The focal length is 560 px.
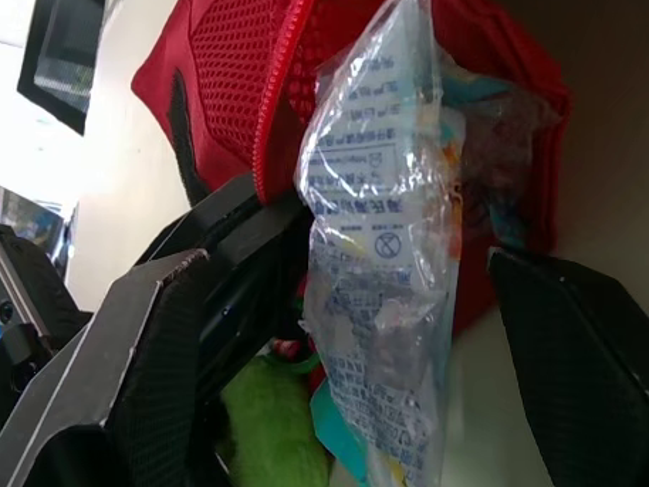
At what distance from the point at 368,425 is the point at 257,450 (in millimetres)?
62

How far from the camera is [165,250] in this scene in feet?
0.41

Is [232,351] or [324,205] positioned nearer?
[324,205]

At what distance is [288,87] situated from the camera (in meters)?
0.10

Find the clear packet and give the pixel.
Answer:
[379, 168]

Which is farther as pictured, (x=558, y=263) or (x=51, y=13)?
(x=51, y=13)

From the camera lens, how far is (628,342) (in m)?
0.07

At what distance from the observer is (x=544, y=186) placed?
0.10m

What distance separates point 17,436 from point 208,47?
131 mm

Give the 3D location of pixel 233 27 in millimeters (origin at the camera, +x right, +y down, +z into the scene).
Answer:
(-25, -59, 150)

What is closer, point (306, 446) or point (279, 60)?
point (279, 60)

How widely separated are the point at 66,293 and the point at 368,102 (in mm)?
104

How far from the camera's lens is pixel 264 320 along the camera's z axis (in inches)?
4.95

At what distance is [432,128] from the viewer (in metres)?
0.08

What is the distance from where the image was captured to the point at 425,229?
0.267 feet

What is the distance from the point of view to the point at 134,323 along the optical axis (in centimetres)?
7.1

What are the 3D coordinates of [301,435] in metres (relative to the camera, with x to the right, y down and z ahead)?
(-0.006, 0.052, 0.151)

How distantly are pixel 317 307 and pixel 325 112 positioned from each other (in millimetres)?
34
